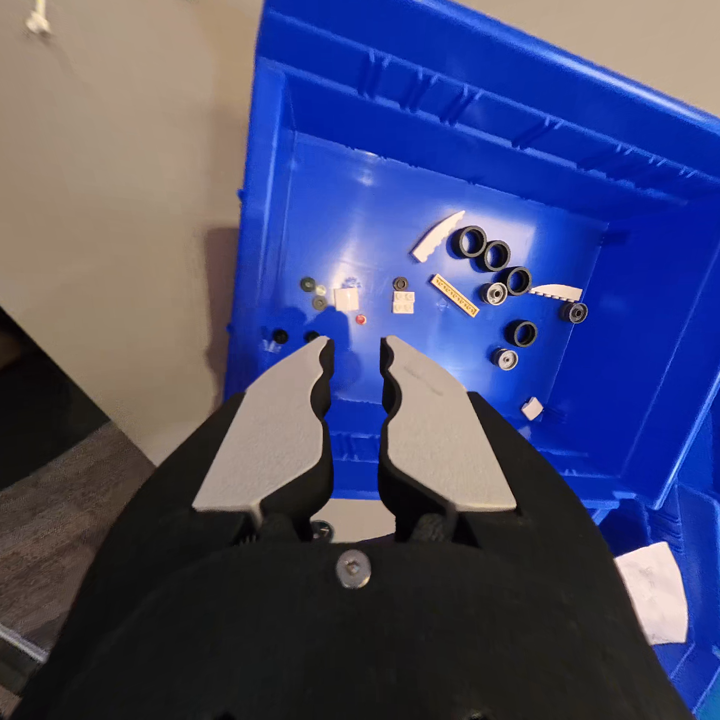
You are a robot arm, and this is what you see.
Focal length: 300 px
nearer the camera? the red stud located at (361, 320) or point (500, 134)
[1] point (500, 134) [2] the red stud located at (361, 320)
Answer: 1
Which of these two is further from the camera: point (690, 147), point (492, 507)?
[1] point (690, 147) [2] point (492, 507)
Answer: 1
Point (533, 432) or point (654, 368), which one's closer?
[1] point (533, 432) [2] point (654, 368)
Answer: 2
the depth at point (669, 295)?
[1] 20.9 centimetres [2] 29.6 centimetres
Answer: 1
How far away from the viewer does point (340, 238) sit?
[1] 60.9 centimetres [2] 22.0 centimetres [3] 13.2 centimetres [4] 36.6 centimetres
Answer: 2
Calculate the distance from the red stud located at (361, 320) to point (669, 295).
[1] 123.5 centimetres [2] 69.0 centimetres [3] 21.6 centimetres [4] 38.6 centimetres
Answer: 3
